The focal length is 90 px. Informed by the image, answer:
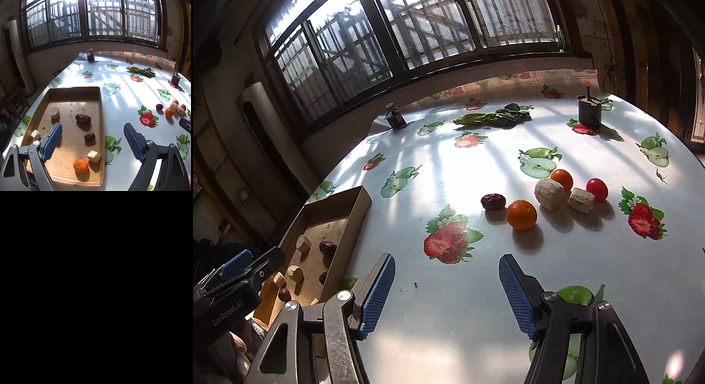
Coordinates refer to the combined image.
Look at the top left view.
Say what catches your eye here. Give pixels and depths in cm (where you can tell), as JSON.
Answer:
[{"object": "wooden chair", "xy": [15, 102], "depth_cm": 123.5}, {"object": "shallow cardboard tray", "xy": [100, 111]}, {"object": "tangerine", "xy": [80, 165], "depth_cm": 13.7}]

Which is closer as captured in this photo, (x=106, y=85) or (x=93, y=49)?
(x=106, y=85)

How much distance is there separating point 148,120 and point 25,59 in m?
2.220

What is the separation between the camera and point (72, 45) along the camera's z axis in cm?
123.0

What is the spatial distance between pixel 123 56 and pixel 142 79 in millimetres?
326

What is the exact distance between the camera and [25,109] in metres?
1.304

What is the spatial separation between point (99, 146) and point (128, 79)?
0.353 meters

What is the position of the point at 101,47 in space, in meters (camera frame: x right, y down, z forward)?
(0.090, -0.722, 1.205)

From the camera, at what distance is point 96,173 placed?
0.143 m

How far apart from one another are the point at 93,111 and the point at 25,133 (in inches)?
8.74

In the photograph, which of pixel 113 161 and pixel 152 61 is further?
pixel 152 61

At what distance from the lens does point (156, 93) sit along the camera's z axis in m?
0.341

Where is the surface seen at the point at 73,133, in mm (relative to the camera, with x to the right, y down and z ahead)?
(-60, 101, 224)

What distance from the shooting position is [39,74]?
1635 mm

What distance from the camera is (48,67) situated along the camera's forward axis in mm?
1510

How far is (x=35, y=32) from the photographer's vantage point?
1240mm

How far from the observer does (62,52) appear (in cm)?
131.5

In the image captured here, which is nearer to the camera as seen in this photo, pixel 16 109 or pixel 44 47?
pixel 16 109
